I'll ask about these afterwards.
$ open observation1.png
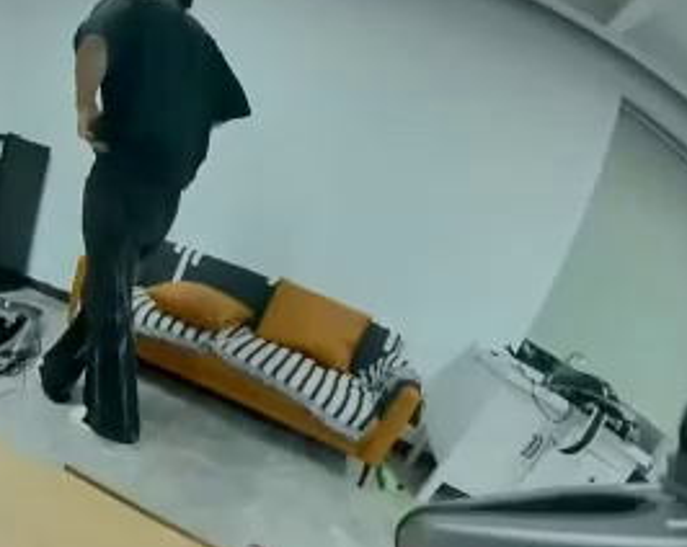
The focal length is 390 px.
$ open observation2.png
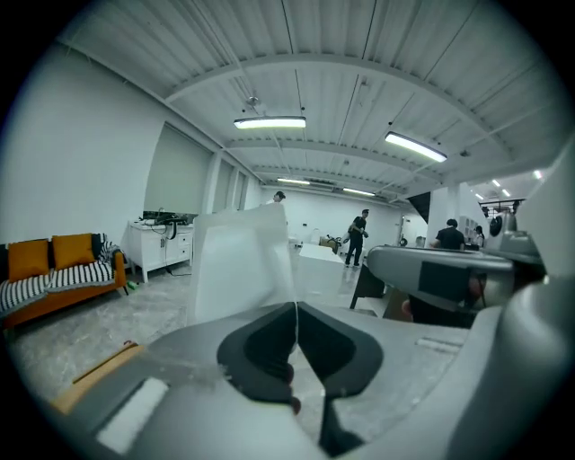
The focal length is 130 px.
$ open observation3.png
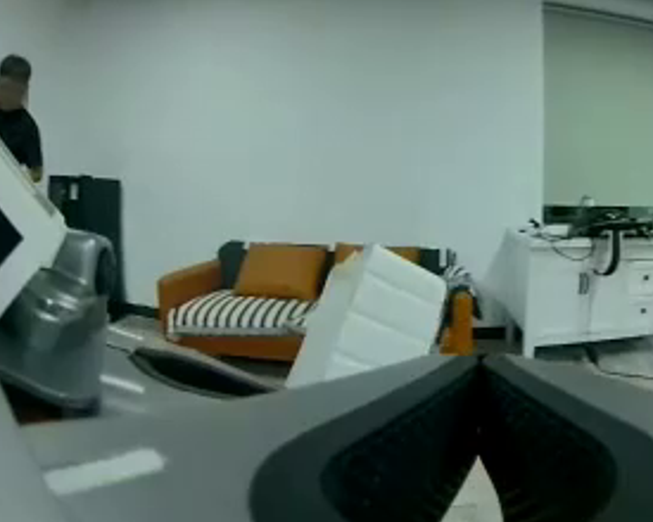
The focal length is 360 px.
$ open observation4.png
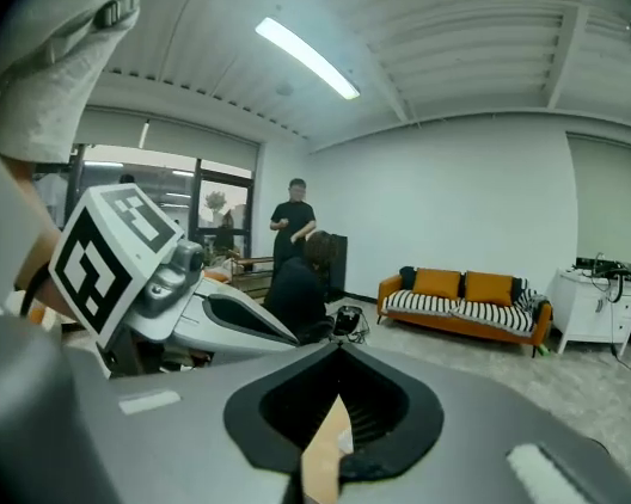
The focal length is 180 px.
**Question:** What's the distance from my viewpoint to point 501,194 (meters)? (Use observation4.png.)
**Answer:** about 1.33 metres

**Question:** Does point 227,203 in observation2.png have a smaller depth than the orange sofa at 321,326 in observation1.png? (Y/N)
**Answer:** N

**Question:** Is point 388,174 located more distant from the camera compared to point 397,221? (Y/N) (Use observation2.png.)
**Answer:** N

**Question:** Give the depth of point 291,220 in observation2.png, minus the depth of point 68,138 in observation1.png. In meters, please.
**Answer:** 2.85 metres

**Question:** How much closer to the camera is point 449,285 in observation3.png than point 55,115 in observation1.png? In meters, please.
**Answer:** 0.42 metres

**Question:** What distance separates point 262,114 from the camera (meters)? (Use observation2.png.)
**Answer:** about 1.60 metres

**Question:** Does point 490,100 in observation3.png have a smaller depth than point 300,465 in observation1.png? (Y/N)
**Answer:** N

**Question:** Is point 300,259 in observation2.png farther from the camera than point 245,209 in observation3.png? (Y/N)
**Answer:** N

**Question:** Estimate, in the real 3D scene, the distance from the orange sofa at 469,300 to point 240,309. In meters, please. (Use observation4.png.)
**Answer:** about 2.07 metres

